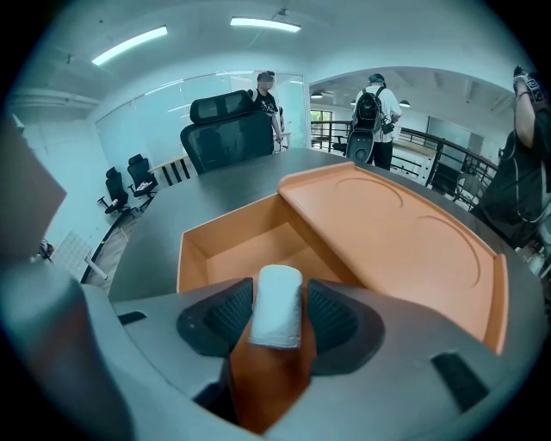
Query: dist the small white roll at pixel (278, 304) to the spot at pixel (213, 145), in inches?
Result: About 31.5 inches apart.
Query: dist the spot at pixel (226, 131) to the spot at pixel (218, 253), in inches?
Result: About 28.4 inches apart.
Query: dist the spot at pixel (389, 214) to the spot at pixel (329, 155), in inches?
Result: About 21.6 inches apart.
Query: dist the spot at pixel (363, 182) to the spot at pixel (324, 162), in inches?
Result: About 14.1 inches apart.
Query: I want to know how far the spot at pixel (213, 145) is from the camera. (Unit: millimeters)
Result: It's 635 millimeters away.
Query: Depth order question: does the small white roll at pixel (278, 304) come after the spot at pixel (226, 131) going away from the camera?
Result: No.
